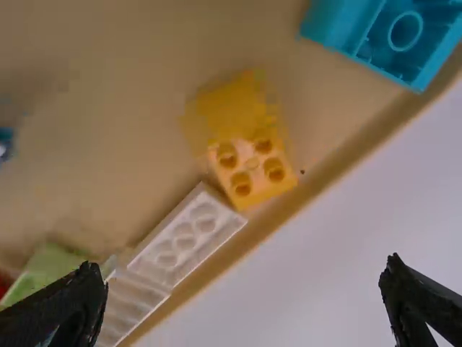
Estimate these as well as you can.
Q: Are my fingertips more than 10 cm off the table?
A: No.
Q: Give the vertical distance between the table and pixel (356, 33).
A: 1.9 cm.
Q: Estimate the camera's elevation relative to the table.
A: 12.2 cm.
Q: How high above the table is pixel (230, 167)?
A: 2.0 cm.
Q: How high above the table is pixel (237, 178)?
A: 1.9 cm.
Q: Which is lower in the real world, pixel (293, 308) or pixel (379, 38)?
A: Pixel (293, 308).
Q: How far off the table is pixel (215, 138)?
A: 1.7 cm.
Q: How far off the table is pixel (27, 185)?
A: 0.0 cm.
